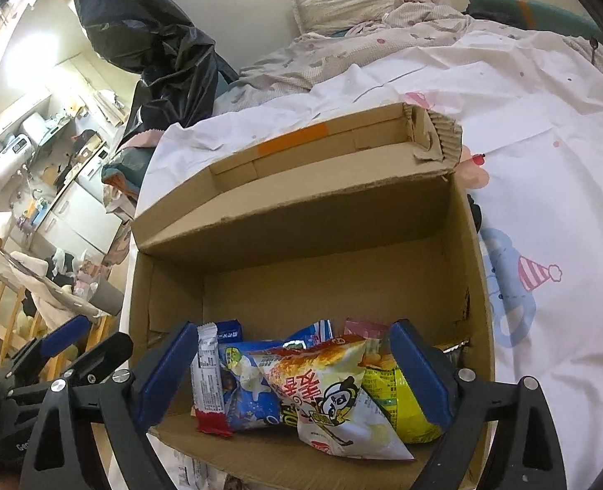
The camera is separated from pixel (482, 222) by 225mm.
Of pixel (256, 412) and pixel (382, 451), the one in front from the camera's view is pixel (382, 451).
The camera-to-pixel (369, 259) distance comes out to 228mm.
